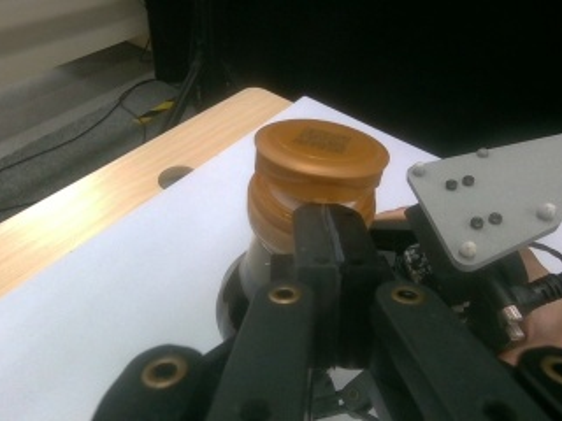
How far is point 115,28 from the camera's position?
1.57 metres

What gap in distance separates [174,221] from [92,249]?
8.2cm

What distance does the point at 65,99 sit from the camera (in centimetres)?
171.7

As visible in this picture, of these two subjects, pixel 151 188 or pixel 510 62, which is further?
pixel 510 62

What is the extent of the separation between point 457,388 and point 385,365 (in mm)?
23

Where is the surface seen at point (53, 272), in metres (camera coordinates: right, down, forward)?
(-0.207, 0.057, 0.345)

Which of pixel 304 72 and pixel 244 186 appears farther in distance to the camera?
pixel 304 72

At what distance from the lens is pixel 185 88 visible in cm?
151.2

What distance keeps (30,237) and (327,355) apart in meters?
0.41

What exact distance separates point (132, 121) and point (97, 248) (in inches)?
56.34

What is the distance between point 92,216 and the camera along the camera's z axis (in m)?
0.42

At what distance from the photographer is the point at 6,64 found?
4.243ft

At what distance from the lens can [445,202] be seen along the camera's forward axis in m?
0.15

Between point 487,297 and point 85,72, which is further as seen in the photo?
point 85,72

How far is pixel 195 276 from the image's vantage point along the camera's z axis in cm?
35.9

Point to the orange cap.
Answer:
(318,151)

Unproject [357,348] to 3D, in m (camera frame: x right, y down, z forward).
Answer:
(0.017, 0.030, 0.082)

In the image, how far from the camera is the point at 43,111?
5.380 ft
